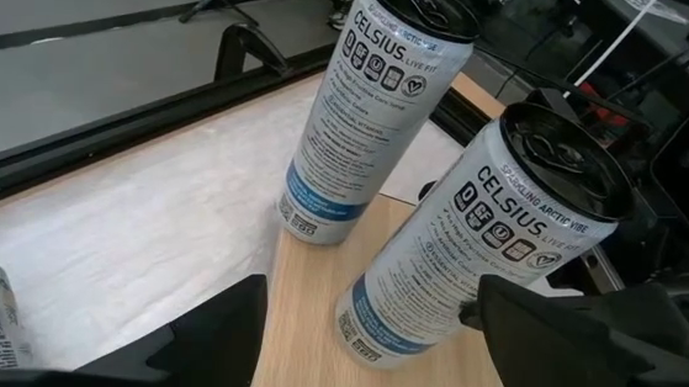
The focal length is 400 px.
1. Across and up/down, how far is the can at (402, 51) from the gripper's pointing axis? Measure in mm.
To line the gripper up with the can at (402, 51) in its own frame, it should move 17 mm right and 65 mm up.
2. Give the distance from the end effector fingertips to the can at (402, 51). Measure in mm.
The fingertips are 103 mm from the can at (402, 51).
